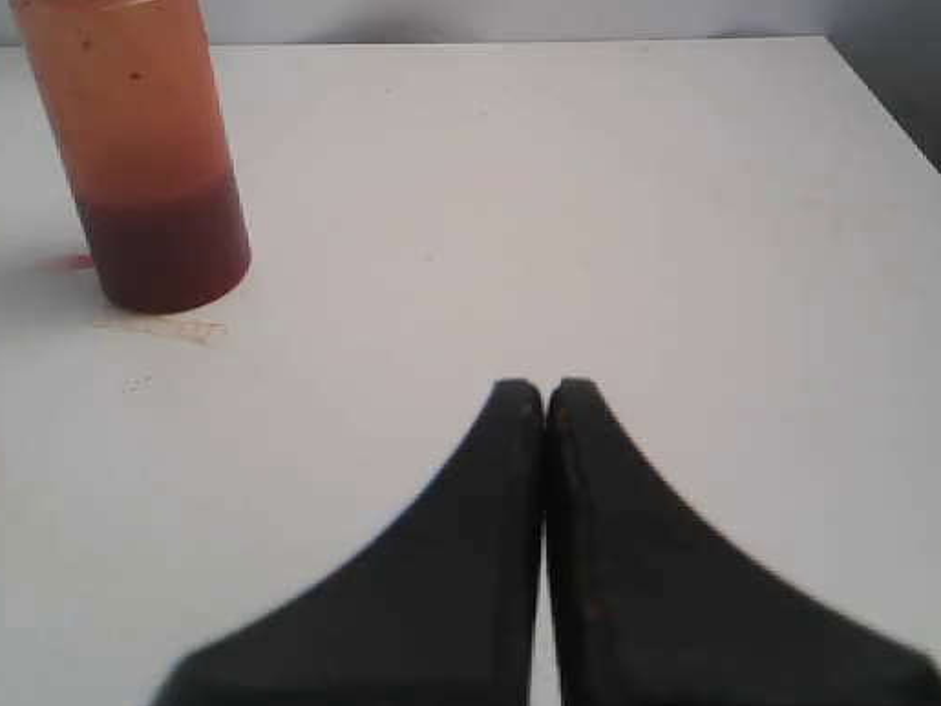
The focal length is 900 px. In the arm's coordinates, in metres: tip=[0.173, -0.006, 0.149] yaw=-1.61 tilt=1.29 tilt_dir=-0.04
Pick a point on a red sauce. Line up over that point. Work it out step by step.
Red sauce: at (172, 256)
Going straight down, the gripper lands: below the picture
Error right in the picture ≈ -0.160 m
Error up in the picture ≈ 0.249 m
Picture right, in the arm's axes = (cos(yaw), sin(yaw)) = (cos(-1.61), sin(-1.61)) = (-0.039, -0.999)
Picture up, in the arm's axes = (-sin(yaw), cos(yaw)) = (0.999, -0.039)
Move = error right × picture right + error up × picture up = -0.160 × (-0.039, -0.999) + 0.249 × (0.999, -0.039) = (0.255, 0.150) m
Goal = tip + move = (0.173, -0.006) + (0.255, 0.150) = (0.428, 0.144) m
Length of the move = √(0.255² + 0.150²) = 0.296 m
Lined up before moving (within 0.02 m)? 0.296 ≥ 0.02, so no
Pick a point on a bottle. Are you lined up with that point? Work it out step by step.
Bottle: at (106, 11)
Going straight down, the gripper lands: below the picture
Error right in the picture ≈ -0.163 m
Error up in the picture ≈ 0.258 m
Picture right, in the arm's axes = (cos(yaw), sin(yaw)) = (cos(-1.61), sin(-1.61)) = (-0.039, -0.999)
Picture up, in the arm's axes = (-sin(yaw), cos(yaw)) = (0.999, -0.039)
Move = error right × picture right + error up × picture up = -0.163 × (-0.039, -0.999) + 0.258 × (0.999, -0.039) = (0.264, 0.153) m
Goal = tip + move = (0.173, -0.006) + (0.264, 0.153) = (0.437, 0.147) m
Length of the move = √(0.264² + 0.153²) = 0.305 m
Lined up (within 0.02 m)? 0.305 ≥ 0.02, so no
